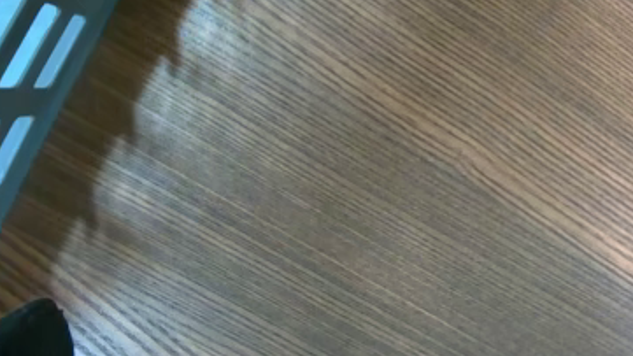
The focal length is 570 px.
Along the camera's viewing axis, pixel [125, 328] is 251 mm out.
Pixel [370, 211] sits 242 mm from the camera.
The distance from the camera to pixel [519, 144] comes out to 237 mm.
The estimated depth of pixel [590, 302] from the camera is 240 mm.
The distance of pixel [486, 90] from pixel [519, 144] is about 27 mm.
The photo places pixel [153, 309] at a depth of 250 mm.
